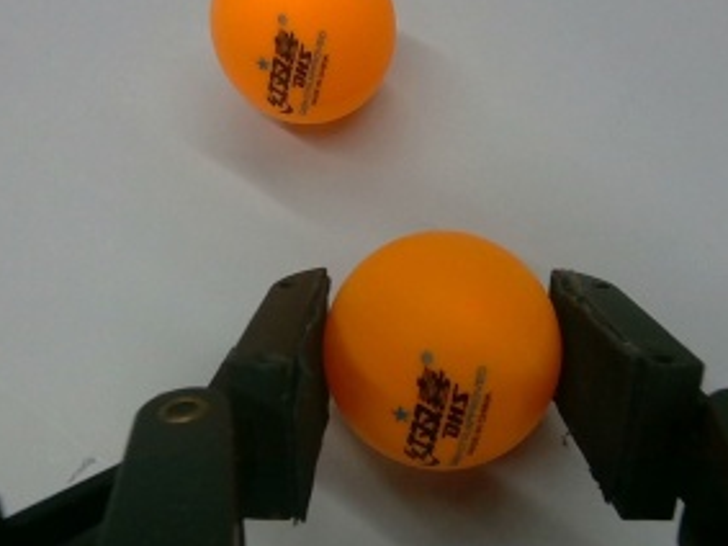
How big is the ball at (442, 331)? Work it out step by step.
Real size ≈ 3.2 cm
Opposite edges: (442, 233), (442, 470)
Size in pixels = 470 - 233 = 237 px
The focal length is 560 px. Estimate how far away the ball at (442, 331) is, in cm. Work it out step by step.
Distance from the camera = focal length * real size / size in pixels = 560 * 3.2 / 237 = 7.6 cm
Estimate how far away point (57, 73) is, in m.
0.145
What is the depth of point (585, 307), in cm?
8.1
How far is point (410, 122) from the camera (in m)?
0.139
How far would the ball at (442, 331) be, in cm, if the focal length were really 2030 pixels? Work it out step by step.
Distance from the camera = focal length * real size / size in pixels = 2030 * 3.2 / 237 = 27.4 cm
